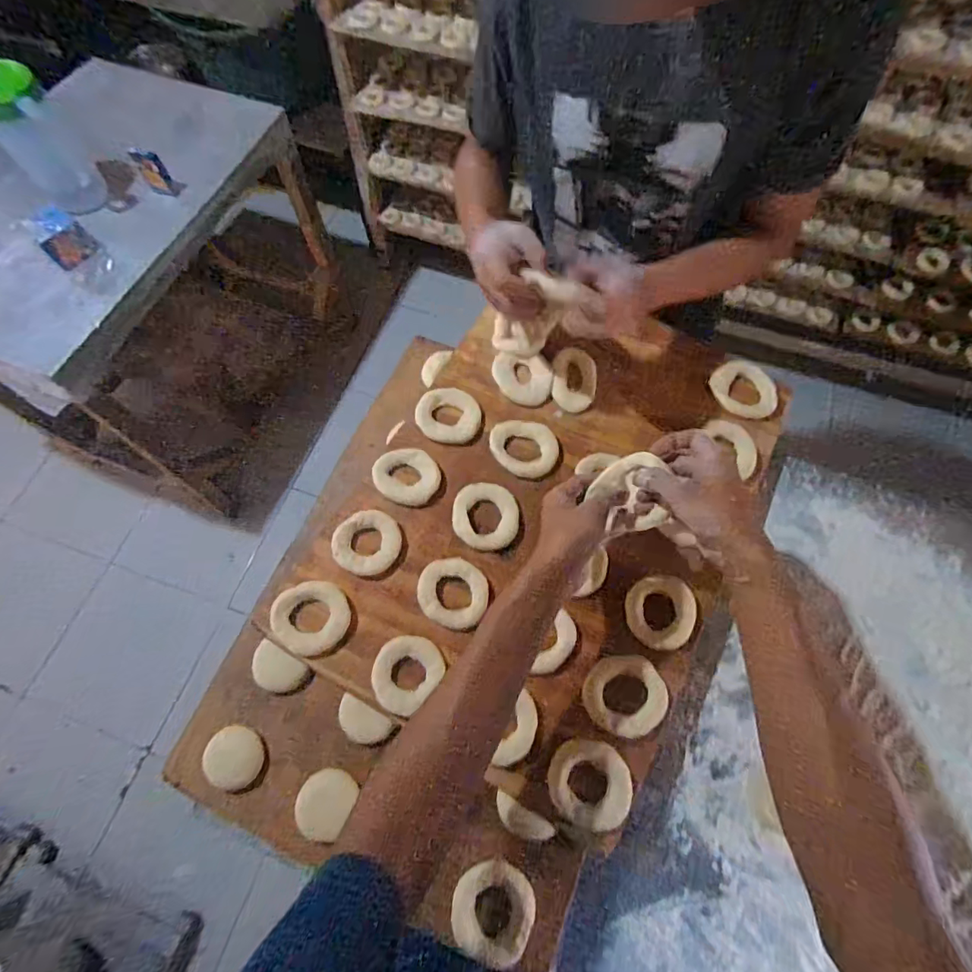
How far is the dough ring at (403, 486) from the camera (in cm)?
62.5
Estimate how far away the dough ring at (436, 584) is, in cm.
57.3
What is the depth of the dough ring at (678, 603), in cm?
55.9
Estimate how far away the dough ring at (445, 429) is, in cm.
66.1
